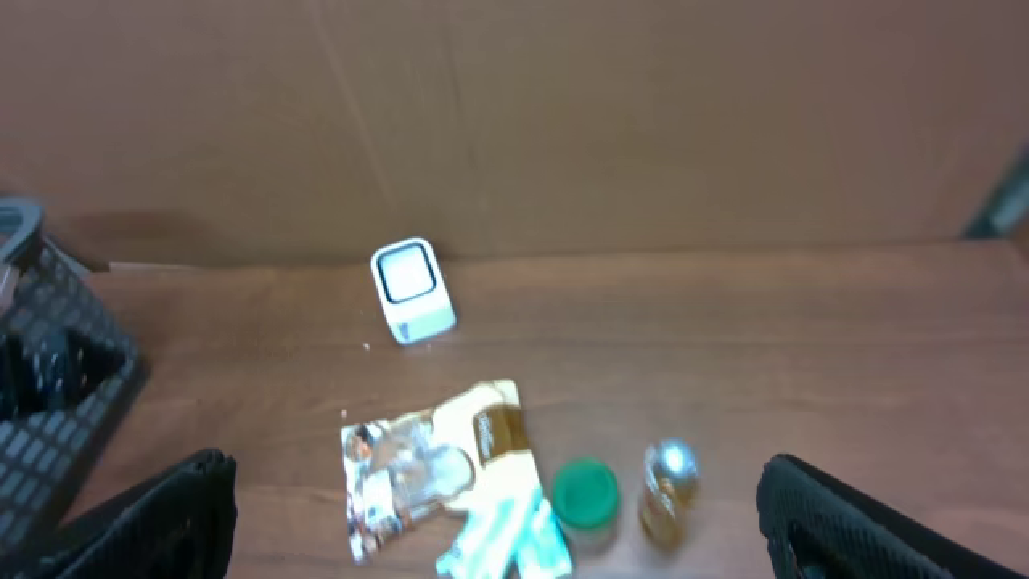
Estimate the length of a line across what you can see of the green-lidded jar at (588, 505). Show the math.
Real span ~ 6.0 cm
Edge pixels: (553, 505), (618, 505)
Apparent span = 618 - 553 = 65 px
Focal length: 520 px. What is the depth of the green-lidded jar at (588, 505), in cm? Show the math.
Distance = focal length * real span / apparent span = 520 * 6.0 / 65 = 48.0 cm
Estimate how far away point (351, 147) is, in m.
0.709
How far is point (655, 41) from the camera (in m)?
0.558
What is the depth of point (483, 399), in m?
0.632
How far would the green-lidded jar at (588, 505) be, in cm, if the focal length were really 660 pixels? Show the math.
Distance = focal length * real span / apparent span = 660 * 6.0 / 65 = 60.9 cm
